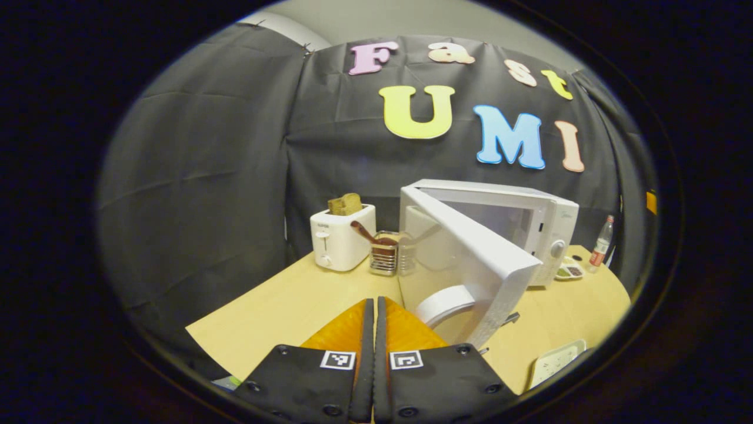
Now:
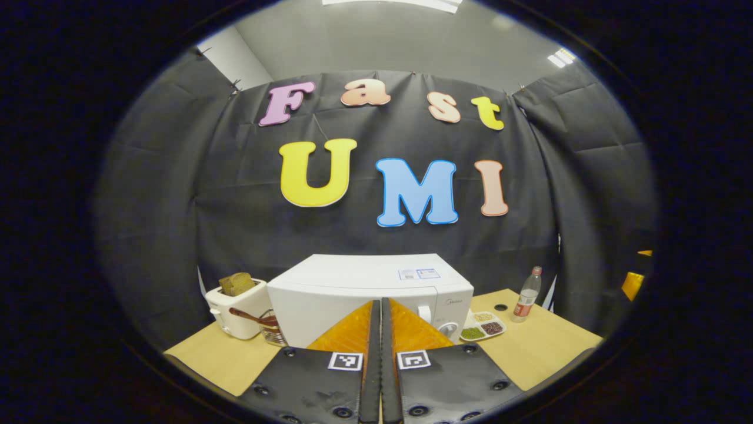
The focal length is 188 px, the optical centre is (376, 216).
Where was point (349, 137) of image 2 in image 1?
[446, 85]
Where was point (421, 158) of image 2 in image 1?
[511, 110]
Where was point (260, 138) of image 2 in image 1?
[354, 83]
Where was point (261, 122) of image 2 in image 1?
[351, 72]
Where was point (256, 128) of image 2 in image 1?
[347, 76]
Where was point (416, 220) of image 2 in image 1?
[510, 161]
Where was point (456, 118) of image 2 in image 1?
[533, 83]
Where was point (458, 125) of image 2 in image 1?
[536, 89]
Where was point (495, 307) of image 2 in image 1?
[573, 257]
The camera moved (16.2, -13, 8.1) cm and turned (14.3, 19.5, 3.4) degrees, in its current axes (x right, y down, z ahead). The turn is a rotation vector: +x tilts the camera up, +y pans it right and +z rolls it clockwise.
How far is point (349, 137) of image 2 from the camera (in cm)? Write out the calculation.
Match in image 1: (446, 85)
Lens distortion: too large to triangulate
Depth: about 78.9 cm
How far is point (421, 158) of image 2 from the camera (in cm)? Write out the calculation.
Match in image 1: (511, 110)
Lens distortion: too large to triangulate
Depth: about 80.5 cm
